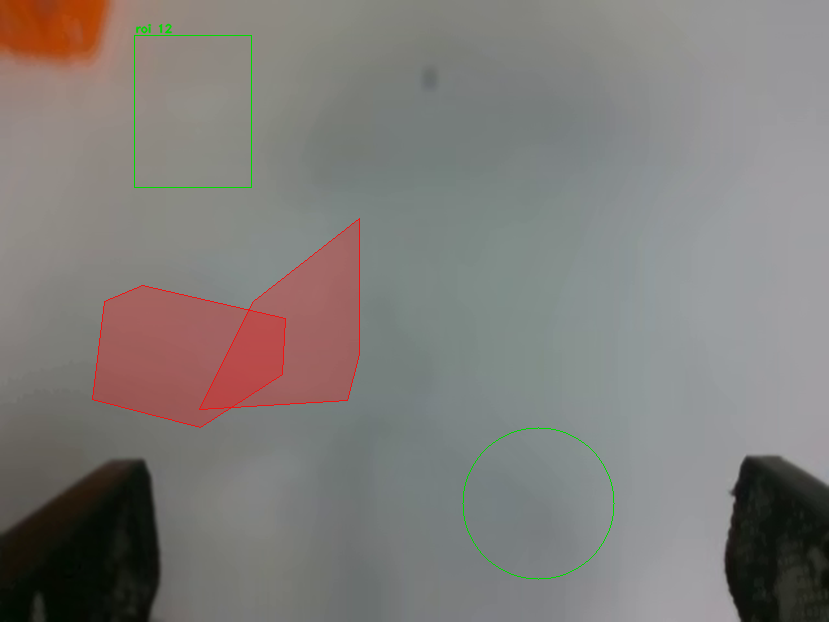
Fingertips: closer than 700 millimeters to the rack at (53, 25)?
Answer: yes
